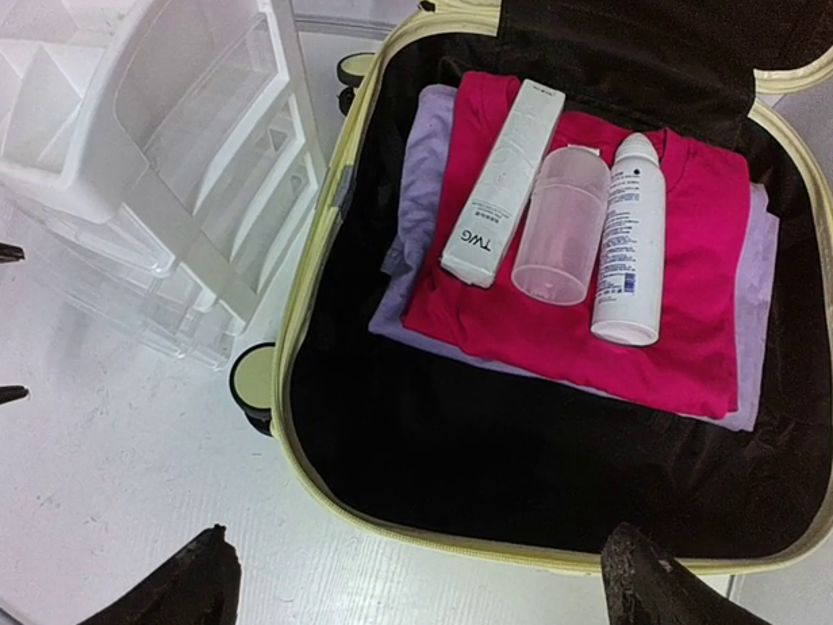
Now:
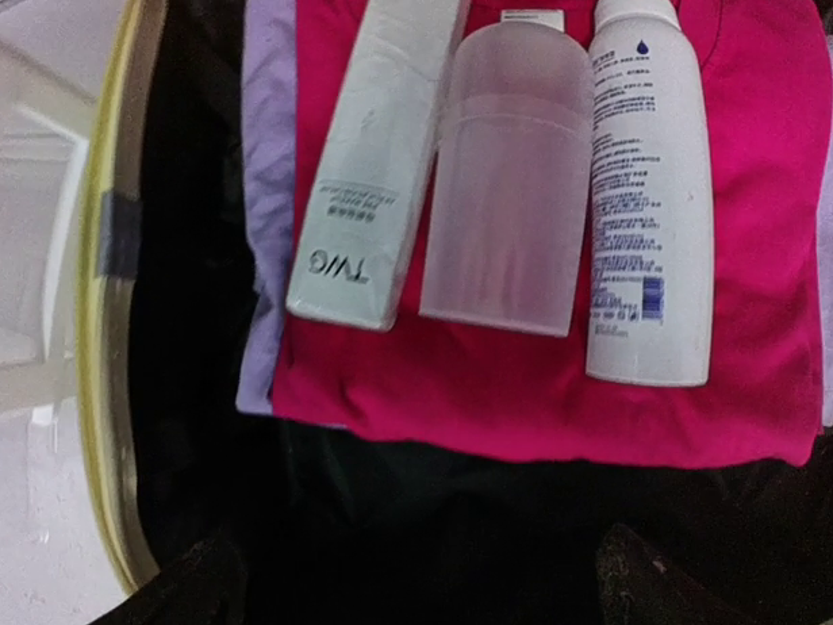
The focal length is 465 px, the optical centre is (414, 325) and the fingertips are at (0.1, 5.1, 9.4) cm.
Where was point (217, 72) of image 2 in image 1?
[390, 135]
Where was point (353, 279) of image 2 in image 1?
[483, 248]
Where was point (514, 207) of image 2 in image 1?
[568, 227]
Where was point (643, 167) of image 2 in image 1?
[629, 224]
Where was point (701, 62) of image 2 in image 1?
[669, 186]
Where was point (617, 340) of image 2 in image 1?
[610, 302]
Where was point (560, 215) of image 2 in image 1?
[588, 238]
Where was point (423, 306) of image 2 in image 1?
[516, 267]
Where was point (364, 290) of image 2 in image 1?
[488, 254]
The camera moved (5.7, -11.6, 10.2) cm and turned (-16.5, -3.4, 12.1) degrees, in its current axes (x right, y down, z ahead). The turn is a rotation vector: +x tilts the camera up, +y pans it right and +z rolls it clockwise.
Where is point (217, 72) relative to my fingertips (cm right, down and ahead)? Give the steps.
In image 1: (390, 135)
Lens distortion: too large to triangulate
Depth by eye ~ 19.3 cm
Right of the camera ~ -9.8 cm
Down from the camera ~ -12.6 cm
From the fingertips = (right, down, depth) - fingertips = (-9.8, -12.6, 19.3) - (0.1, 5.1, 9.4) = (-9.9, -17.7, 9.9) cm
Between the fingers? no
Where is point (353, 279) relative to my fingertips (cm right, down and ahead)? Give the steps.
In image 1: (483, 248)
Lens distortion: small
Corrected for the turn = (483, 248) rotated by (16.5, 3.4, -12.1) degrees = (485, 80)
Disparity in y = 80 - 279 = -199 px
Pixels from centre = 80 - 325 = -245 px
Depth = (focal length * move down - pixels from centre * move ahead) / disparity = (465 * (-11.6) - (-245) * 10.2) / (-199) = (-5394 - (-2499)) / (-199) = -2895 / (-199) = 14.5 cm
Right of the camera = (x - centre x) * depth / focal length = (353 - 414) * 14.5 / 465 = -1.9 cm
Down from the camera = (y - centre y) * depth / focal length = (279 - 325) * 14.5 / 465 = -1.4 cm
From the fingertips = (right, down, depth) - fingertips = (-1.9, -1.4, 14.5) - (0.1, 5.1, 9.4) = (-2.0, -6.5, 5.1) cm
Between the fingers? no
